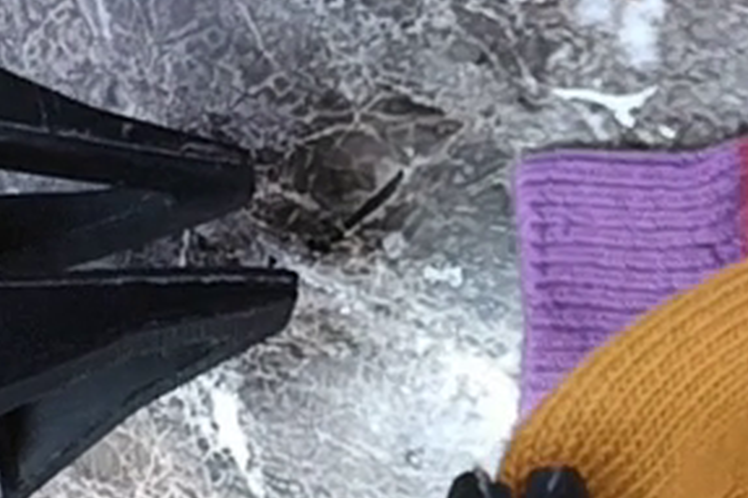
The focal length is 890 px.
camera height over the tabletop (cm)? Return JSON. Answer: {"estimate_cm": 15.8}
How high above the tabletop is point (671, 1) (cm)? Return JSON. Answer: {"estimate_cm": 0.0}
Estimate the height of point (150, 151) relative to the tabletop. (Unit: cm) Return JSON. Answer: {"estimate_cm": 3.8}
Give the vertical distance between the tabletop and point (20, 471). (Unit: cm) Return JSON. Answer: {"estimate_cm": 6.1}
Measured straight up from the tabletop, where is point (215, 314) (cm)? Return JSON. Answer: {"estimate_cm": 4.4}
